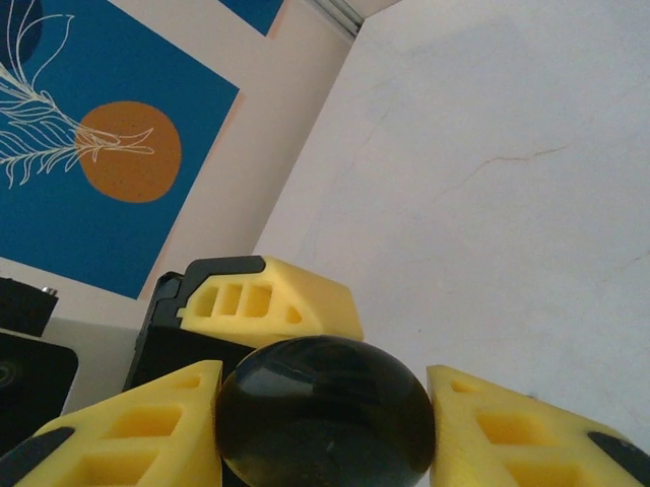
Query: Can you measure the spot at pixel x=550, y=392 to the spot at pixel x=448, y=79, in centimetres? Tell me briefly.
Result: Best guess: 35.7 cm.
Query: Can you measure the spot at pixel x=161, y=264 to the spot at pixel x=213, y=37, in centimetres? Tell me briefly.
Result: They're about 40.1 cm apart.
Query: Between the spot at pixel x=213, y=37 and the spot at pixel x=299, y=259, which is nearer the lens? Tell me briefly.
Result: I'd say the spot at pixel x=299, y=259.
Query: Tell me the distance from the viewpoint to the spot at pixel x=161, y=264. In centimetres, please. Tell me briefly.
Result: It's 69.3 cm away.
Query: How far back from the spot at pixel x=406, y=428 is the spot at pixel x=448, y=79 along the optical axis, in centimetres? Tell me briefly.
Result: Just about 39.1 cm.
